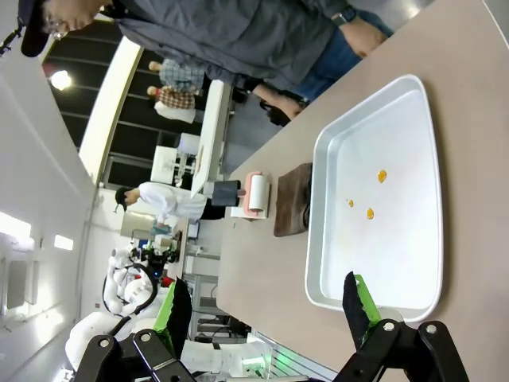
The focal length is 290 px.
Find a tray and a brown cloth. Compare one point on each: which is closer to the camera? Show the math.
Tray: at (394, 248), depth ≈ 38.4 cm
Brown cloth: at (294, 185), depth ≈ 69.4 cm
Depths: 38.4 < 69.4
Closer to the camera: tray
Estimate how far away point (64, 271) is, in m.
3.921
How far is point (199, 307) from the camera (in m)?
2.326
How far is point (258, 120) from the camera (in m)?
3.402
